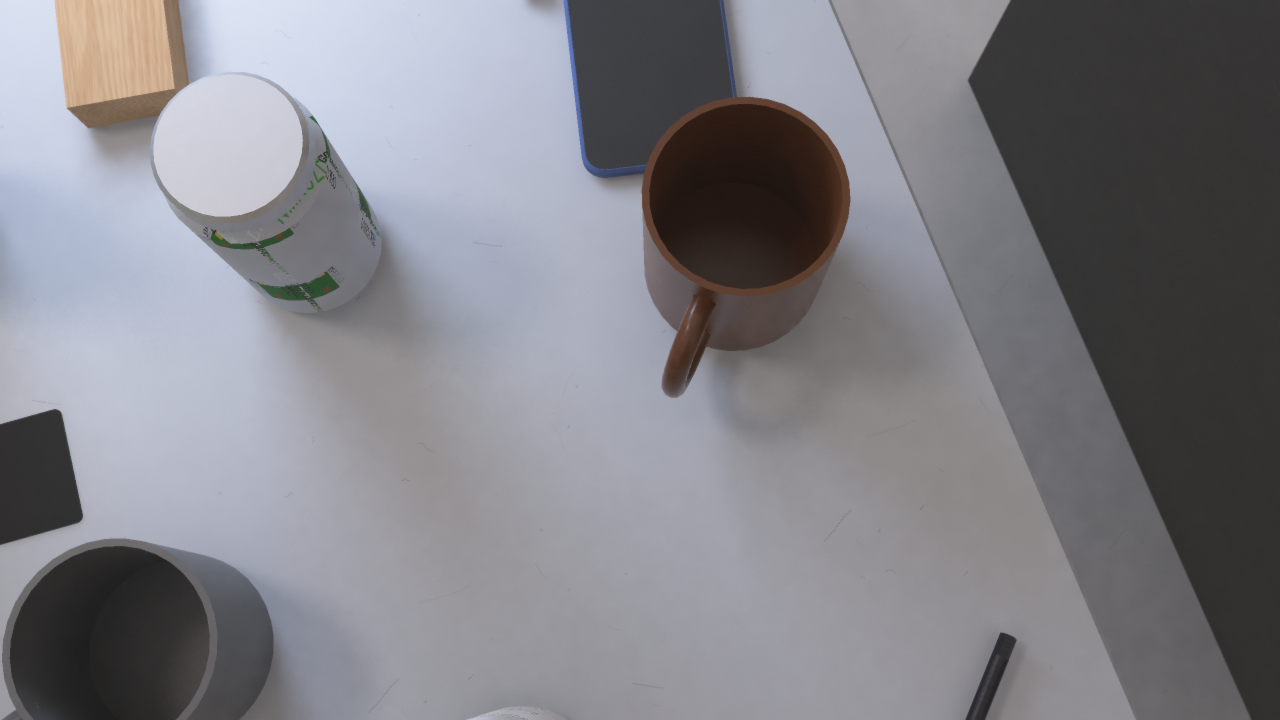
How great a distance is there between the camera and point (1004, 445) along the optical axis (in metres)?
0.656

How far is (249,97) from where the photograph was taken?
54.6 cm

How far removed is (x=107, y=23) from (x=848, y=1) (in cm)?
107.6

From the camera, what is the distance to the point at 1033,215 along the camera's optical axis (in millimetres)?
1539

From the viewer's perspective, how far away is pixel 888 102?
1.584 meters

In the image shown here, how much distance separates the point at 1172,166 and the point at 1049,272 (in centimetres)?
35.8

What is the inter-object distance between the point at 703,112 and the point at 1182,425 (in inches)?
36.47

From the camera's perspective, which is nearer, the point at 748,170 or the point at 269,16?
the point at 748,170

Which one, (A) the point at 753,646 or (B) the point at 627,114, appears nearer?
(A) the point at 753,646

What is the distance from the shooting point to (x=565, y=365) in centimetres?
66.6

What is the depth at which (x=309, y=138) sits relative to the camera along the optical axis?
0.545 meters

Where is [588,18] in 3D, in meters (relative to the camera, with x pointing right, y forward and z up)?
(-0.024, 0.692, 0.162)

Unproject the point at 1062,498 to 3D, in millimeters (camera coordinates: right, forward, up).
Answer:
(435, 1496, -142)

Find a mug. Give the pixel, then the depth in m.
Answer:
(739, 226), 0.674 m

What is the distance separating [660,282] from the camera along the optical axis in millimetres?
615

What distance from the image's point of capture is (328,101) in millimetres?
693

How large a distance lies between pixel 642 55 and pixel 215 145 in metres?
0.225

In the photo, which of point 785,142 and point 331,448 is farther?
point 331,448
